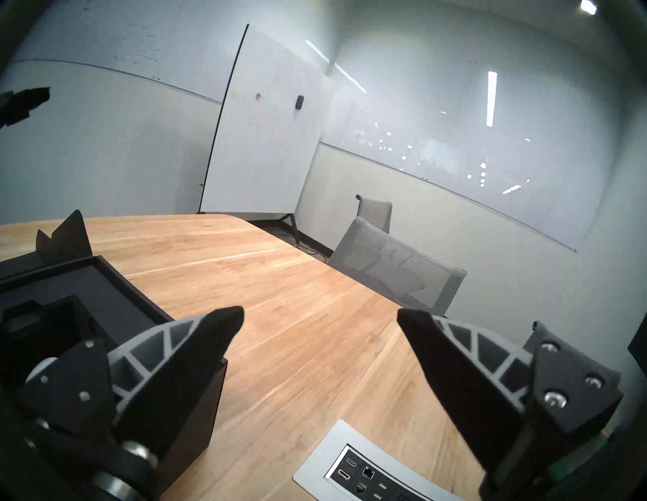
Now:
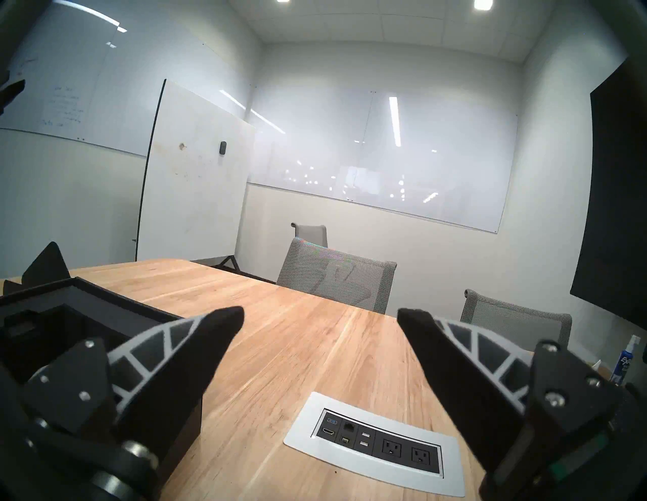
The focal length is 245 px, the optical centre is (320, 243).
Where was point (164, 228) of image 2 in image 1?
[230, 177]
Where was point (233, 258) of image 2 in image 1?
[292, 216]
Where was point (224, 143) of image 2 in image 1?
[301, 97]
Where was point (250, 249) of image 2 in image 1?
[311, 210]
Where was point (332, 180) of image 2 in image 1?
[409, 153]
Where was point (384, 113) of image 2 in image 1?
[479, 87]
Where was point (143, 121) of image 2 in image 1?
[221, 66]
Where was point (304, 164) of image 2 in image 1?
[382, 130]
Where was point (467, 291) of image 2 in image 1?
[536, 323]
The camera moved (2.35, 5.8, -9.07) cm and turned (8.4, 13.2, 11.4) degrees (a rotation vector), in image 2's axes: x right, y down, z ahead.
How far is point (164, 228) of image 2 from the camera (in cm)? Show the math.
In image 1: (230, 177)
Lens distortion: too large to triangulate
Depth by eye ≈ 192.9 cm
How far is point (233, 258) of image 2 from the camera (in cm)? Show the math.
In image 1: (292, 216)
Lens distortion: small
With the camera's turn undone = (292, 216) rotated by (-8.4, -13.2, -11.4) degrees = (231, 264)
Disparity in y = 264 − 258 = 6 px, too small to triangulate
Depth by eye ≈ 286.8 cm
